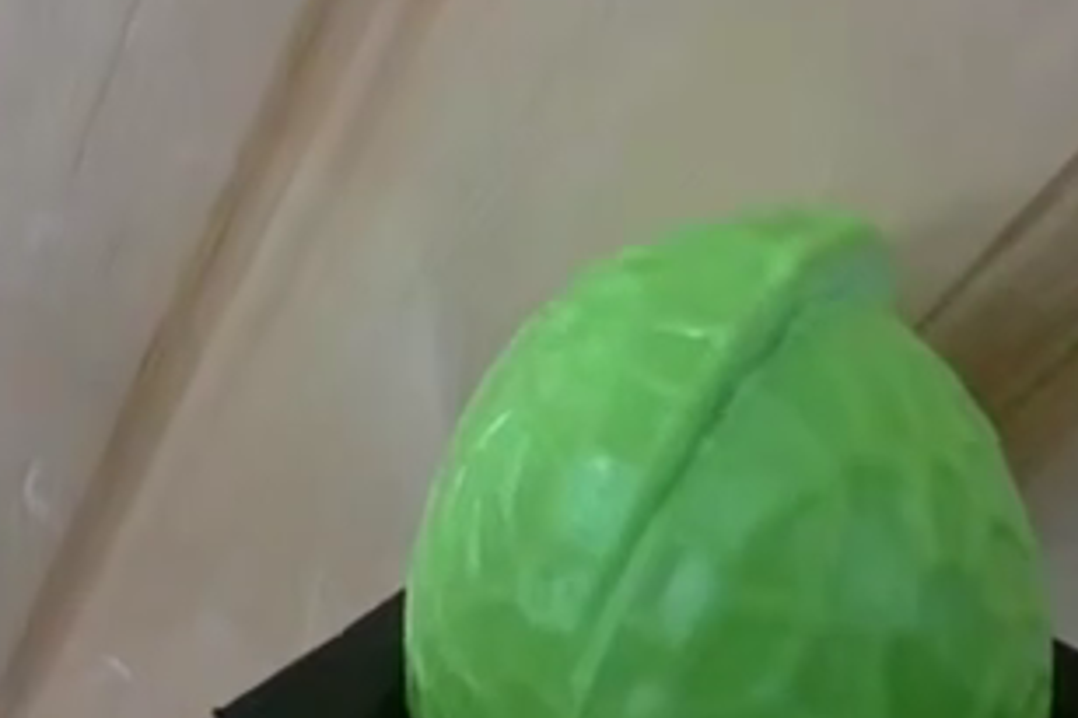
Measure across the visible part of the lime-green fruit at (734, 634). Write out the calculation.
Physical span ≈ 4.1 cm
Edges: (407, 638), (1044, 631)
Apparent span = sqrt((1044 - 407)^2 + (638 - 631)^2) = 637 px
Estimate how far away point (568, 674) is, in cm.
6.7
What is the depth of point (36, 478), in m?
0.12
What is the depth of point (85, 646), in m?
0.14
